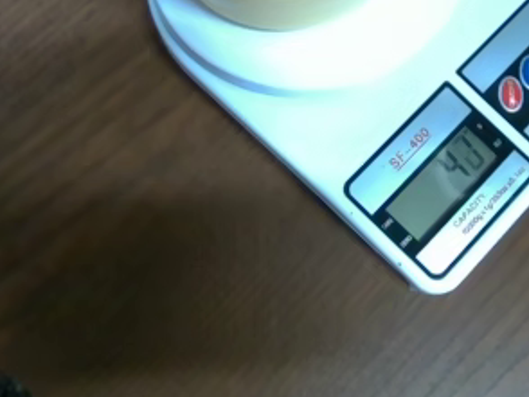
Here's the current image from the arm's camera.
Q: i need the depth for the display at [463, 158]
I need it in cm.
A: 24.8 cm
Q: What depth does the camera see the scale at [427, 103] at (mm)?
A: 252 mm
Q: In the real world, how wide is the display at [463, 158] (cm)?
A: 1.9 cm
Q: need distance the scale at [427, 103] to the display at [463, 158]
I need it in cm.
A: 2.9 cm
